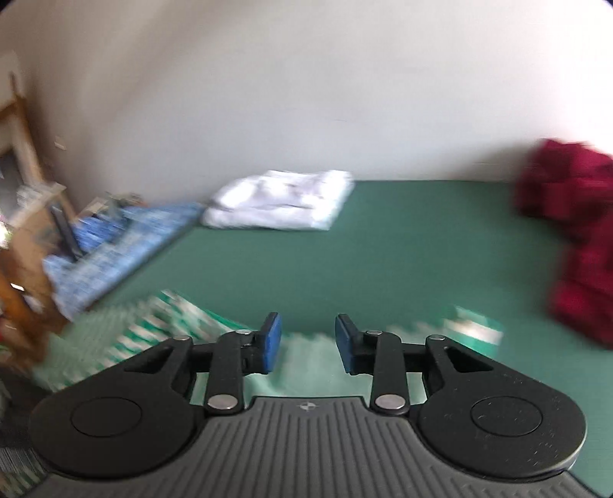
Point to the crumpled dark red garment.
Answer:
(575, 230)

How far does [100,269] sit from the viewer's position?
0.570 meters

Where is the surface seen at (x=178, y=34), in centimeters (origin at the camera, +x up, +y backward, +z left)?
(56.8, -52.1, 34.6)

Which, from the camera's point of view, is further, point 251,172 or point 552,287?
point 251,172

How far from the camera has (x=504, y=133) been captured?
1.264ft

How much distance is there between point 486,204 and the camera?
361mm

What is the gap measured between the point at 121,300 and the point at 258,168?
451 mm

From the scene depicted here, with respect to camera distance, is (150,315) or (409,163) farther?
(409,163)

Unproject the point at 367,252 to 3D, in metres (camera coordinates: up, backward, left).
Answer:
(0.000, -0.345, -0.069)

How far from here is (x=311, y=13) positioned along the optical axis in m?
0.400

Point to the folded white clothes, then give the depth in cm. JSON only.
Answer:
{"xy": [280, 200], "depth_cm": 47.6}

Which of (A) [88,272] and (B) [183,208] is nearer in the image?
(A) [88,272]

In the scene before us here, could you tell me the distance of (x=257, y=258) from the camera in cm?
39.7

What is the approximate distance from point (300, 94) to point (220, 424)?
0.594m

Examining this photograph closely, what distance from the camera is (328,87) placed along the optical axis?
490 millimetres

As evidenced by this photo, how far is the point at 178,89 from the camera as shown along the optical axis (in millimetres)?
635

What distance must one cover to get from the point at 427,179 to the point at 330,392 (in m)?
0.464

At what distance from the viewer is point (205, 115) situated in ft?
2.151

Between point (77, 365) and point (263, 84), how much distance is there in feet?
2.058
